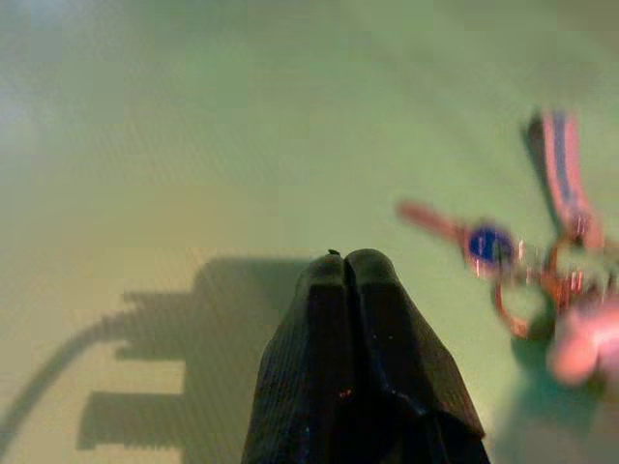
point 366,326 vs point 112,43, which is further away
Tell me briefly.
=> I think point 112,43.
Is point 257,78 in front of point 551,257, as seen from the camera? (Y/N)
=> N
Tell me the distance from the viewpoint to point 212,349. Answer in centimetres. Tell me briefly.
=> That's 13.6 cm.
In the actual world, point 112,43 is how far from point 551,257? Answer in centimetres. Tell me briefly.
=> Estimated: 24.5 cm.
Give me the range from the camera to point 503,164. Answer in centimetres. Tell me briefly.
=> The camera is 18.5 cm from point 503,164.
